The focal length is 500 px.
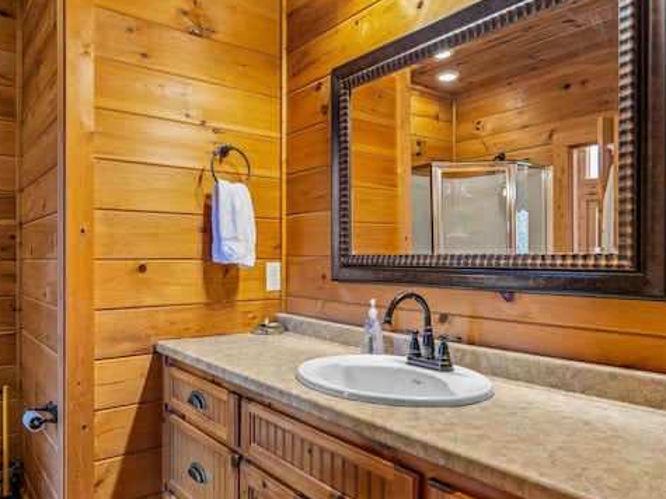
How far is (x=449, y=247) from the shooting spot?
1.43 metres

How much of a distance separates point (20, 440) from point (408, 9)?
2.42m

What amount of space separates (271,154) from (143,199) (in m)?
0.56

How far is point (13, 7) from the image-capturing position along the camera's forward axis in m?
2.34

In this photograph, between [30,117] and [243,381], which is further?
[30,117]

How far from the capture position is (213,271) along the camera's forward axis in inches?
73.8

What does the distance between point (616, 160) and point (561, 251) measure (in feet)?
0.75

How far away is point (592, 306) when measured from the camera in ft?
3.65

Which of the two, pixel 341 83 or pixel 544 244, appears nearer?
pixel 544 244

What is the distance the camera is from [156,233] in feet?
5.69

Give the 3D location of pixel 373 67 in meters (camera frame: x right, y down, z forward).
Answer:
(0.13, -0.60, 1.68)

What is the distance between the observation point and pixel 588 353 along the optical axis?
1.12m

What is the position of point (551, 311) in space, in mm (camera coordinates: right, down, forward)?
(520, 149, 1186)

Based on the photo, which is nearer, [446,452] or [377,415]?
[446,452]

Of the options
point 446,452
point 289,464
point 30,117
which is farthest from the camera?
point 30,117

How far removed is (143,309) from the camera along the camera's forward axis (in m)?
1.70

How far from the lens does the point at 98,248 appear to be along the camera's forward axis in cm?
161

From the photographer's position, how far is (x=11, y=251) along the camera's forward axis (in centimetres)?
230

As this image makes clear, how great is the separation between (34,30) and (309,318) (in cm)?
162

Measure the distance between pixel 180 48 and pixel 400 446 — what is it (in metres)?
1.58

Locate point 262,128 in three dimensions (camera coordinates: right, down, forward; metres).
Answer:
(-0.28, -0.49, 2.01)

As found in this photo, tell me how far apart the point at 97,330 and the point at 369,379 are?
2.96 ft

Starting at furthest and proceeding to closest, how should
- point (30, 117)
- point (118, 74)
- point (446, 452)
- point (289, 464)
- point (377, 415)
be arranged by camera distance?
point (30, 117) > point (118, 74) > point (289, 464) > point (377, 415) > point (446, 452)
